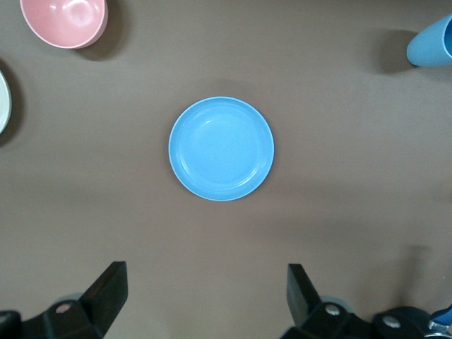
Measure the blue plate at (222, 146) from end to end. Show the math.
True size: about 19.9 cm
Edges: (169, 149), (273, 149)
Size in pixels = 273 - 169 = 104 px
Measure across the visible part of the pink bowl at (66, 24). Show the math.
True size: about 12.6 cm
Edges: (28, 24), (106, 24)
Size in pixels = 106 - 28 = 78 px
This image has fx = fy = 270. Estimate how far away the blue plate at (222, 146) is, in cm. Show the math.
Depth = focal length * true size / size in pixels = 270 * 19.9 / 104 = 51.7 cm
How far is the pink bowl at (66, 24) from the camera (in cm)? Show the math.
Depth = focal length * true size / size in pixels = 270 * 12.6 / 78 = 43.6 cm
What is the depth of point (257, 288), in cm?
59.6
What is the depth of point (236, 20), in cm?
48.8
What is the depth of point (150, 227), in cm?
56.9
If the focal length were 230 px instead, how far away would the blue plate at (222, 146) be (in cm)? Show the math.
Depth = focal length * true size / size in pixels = 230 * 19.9 / 104 = 44.0 cm
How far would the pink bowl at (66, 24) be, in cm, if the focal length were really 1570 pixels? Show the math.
Depth = focal length * true size / size in pixels = 1570 * 12.6 / 78 = 253.6 cm
